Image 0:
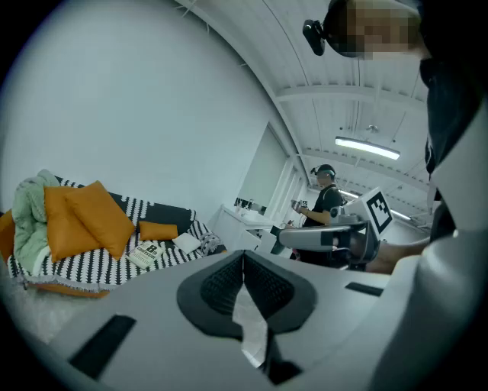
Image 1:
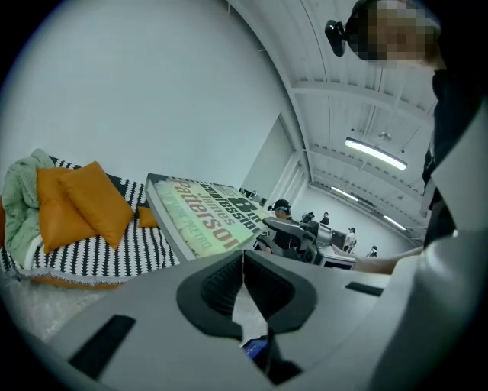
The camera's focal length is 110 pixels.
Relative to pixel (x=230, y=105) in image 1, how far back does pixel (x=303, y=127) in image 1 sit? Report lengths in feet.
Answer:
3.7 feet
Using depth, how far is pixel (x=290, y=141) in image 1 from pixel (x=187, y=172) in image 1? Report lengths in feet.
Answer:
9.2 feet
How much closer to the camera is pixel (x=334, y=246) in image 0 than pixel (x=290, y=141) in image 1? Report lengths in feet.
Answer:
8.9 feet
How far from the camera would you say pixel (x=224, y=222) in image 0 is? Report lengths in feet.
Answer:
5.2 feet
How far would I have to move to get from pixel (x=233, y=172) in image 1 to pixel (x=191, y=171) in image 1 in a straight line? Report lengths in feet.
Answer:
2.0 feet
